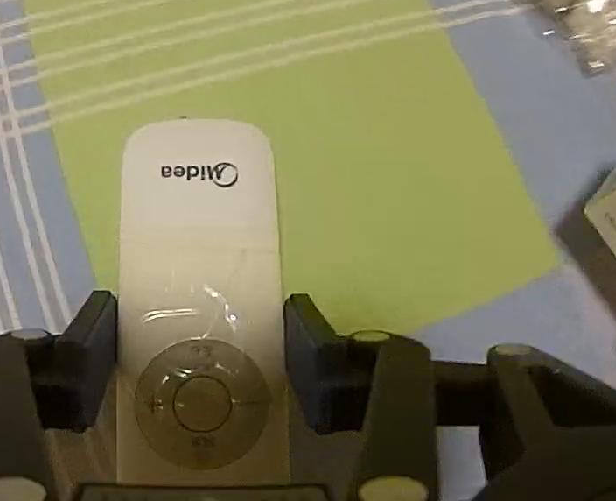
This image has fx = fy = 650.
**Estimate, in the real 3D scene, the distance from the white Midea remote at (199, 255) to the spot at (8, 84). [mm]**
93 millimetres

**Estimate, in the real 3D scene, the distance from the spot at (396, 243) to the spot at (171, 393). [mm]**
92 millimetres

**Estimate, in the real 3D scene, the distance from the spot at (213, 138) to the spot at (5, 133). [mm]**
70 millimetres

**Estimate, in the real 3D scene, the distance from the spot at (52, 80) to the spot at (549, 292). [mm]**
176 millimetres

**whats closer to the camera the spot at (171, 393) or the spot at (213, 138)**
The spot at (171, 393)

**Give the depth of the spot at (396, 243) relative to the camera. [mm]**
202 millimetres

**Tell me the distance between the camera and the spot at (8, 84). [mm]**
184 millimetres

